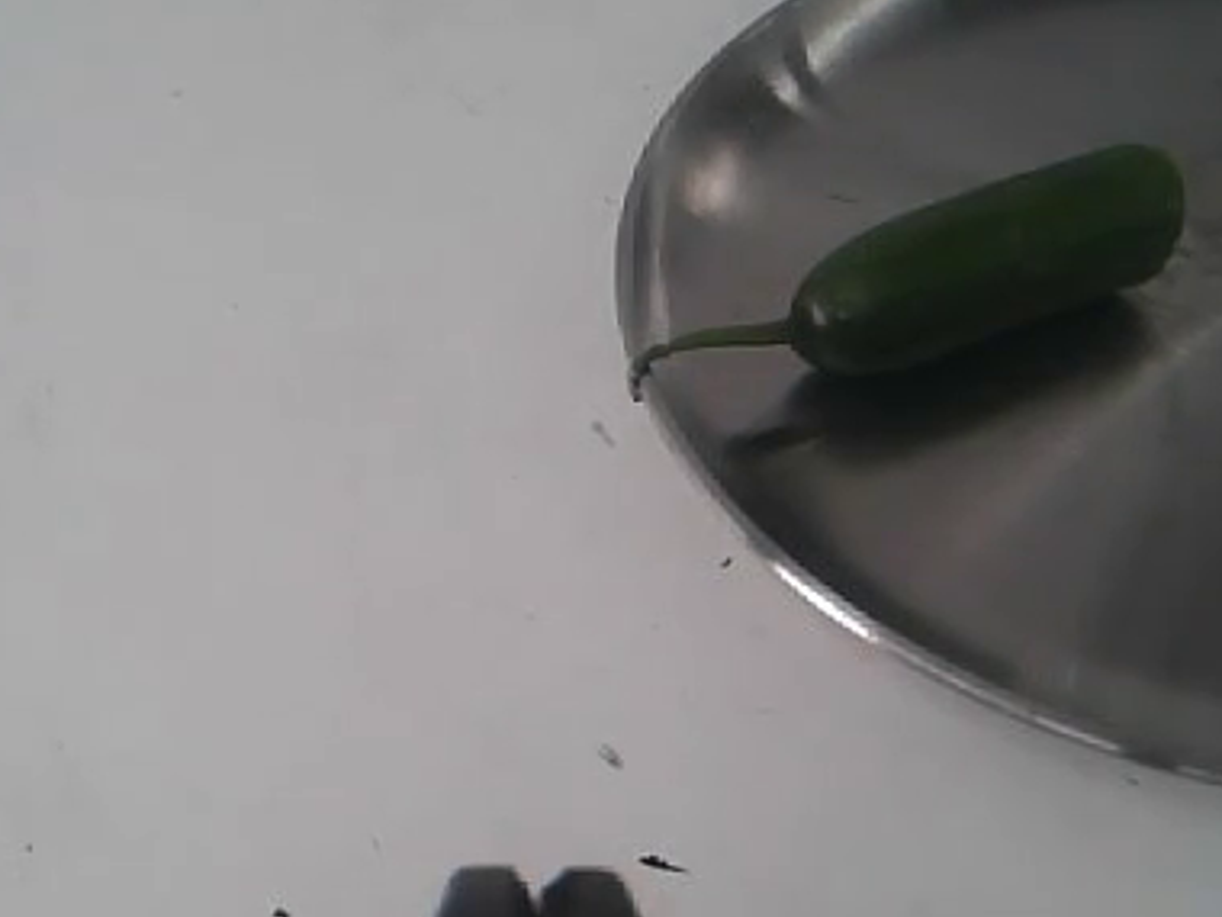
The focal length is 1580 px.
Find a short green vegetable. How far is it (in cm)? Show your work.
Pixel: (1004, 255)
Edge pixels: (885, 223), (934, 360)
Size in the image = sqrt((934 - 885)^2 + (360 - 223)^2) = 145 px
Actual size: about 2.7 cm
Depth = focal length * actual size / size in the image = 1580 * 2.7 / 145 = 29.4 cm
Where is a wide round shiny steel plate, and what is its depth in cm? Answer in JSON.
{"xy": [1217, 522], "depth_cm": 27.2}
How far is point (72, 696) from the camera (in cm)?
27.4
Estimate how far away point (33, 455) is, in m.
0.32
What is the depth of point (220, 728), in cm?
26.6
